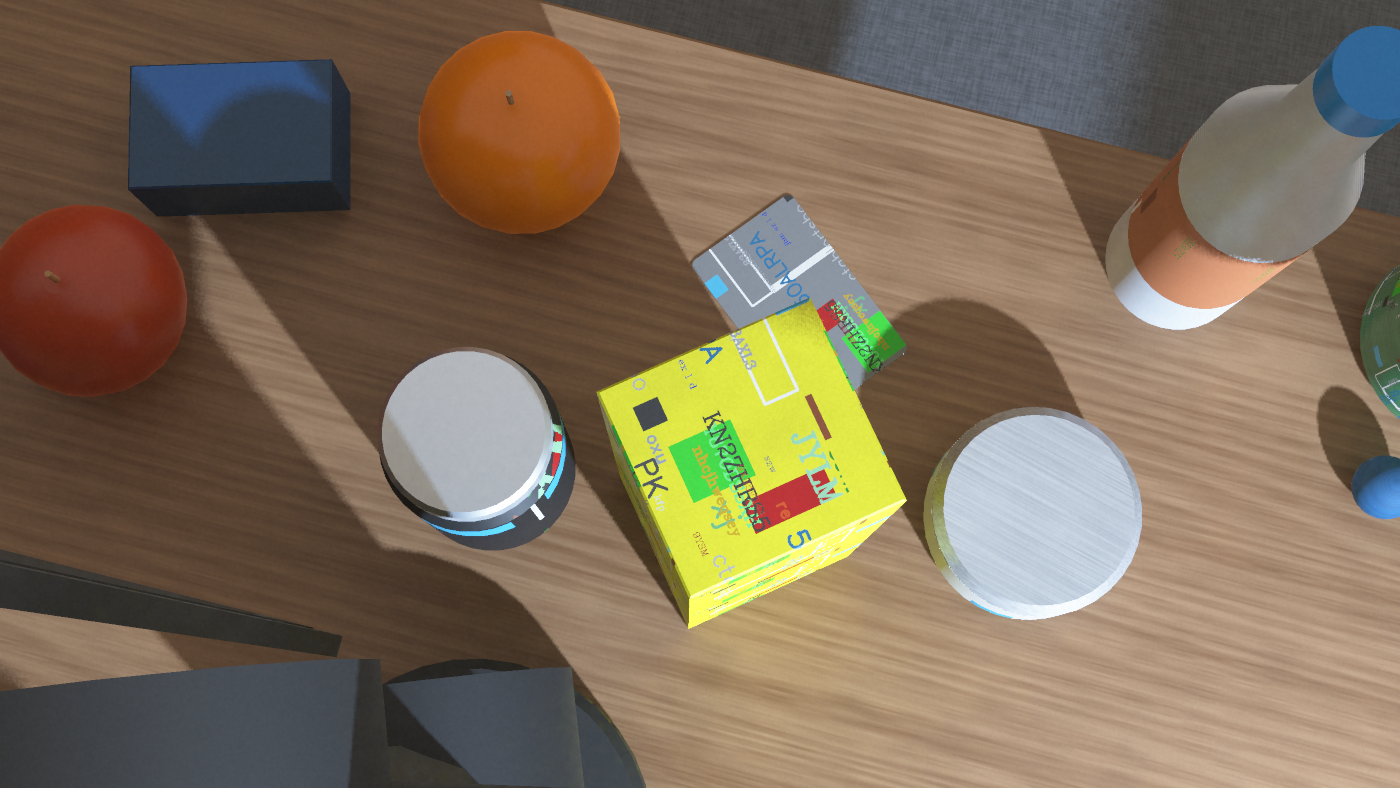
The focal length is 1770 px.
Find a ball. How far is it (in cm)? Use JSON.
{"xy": [1378, 487], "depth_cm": 72.3}
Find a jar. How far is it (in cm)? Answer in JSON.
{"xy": [476, 448], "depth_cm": 63.8}
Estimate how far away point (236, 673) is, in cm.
32.5
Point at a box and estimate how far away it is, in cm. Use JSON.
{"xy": [749, 461], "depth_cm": 54.2}
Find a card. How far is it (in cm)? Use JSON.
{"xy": [794, 272], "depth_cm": 76.1}
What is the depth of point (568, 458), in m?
0.696
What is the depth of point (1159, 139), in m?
1.404
